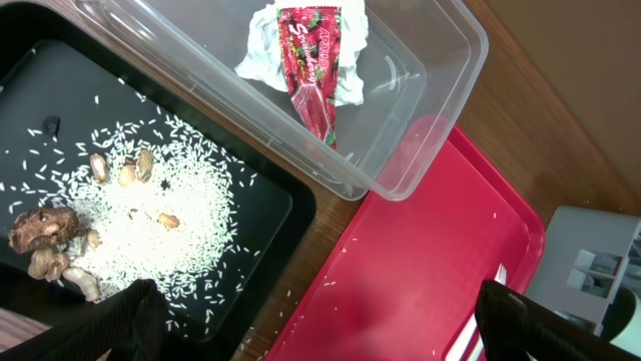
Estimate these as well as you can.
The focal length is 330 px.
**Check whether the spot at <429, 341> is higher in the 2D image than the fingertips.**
No.

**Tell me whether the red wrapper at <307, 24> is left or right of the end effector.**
Left, as far as I can tell.

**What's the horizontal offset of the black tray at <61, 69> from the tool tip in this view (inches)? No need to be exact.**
8 in left, more or less.

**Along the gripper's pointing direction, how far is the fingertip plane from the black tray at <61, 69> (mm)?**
Roughly 194 mm ahead of the tips.

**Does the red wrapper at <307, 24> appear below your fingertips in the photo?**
No.

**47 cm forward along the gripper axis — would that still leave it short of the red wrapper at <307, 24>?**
no

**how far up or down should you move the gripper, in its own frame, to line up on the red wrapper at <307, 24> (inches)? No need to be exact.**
You'd move 3 in up.

